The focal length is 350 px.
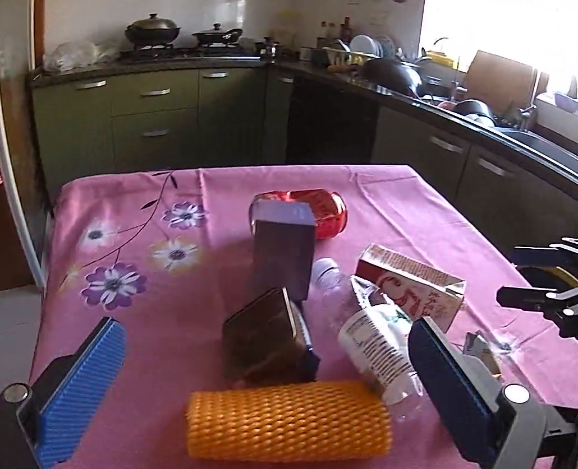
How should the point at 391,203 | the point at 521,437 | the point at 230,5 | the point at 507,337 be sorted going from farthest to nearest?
the point at 230,5 → the point at 391,203 → the point at 507,337 → the point at 521,437

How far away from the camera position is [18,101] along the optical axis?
104.8cm

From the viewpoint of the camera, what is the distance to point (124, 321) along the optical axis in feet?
0.958

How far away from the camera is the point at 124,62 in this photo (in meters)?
1.489

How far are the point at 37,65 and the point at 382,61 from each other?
1.760 meters

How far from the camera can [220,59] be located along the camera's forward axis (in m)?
1.641

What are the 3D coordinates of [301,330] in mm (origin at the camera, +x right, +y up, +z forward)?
(10, -76, 265)

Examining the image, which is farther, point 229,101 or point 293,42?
point 293,42

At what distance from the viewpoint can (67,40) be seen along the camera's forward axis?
4.899 feet

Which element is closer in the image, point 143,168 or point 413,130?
point 413,130

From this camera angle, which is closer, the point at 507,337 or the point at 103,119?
the point at 507,337

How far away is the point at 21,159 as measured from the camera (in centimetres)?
108.9

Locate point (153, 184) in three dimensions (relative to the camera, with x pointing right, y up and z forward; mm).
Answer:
(-203, 75, 486)

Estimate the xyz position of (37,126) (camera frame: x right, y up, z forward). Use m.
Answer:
(-1.222, 0.528, 1.296)

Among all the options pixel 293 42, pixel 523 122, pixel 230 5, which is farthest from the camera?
pixel 293 42

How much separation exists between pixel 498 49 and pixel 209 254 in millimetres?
1575

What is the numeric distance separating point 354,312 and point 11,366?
123.0cm

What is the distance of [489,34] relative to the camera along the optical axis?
3.958 ft

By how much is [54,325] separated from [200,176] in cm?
31.7

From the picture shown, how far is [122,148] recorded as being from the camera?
1.592 m

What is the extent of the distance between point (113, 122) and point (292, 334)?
5.457 ft

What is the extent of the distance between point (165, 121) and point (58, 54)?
2.543ft

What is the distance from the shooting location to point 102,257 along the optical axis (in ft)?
1.181
